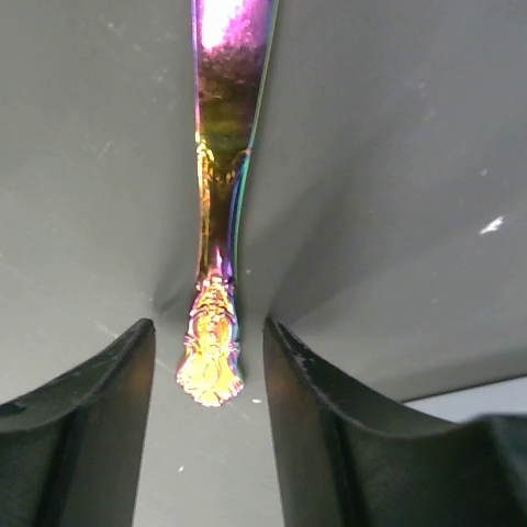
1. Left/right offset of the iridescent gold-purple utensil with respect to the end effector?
Roughly 7 mm right.
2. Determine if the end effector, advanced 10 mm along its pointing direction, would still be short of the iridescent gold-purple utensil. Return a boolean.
true
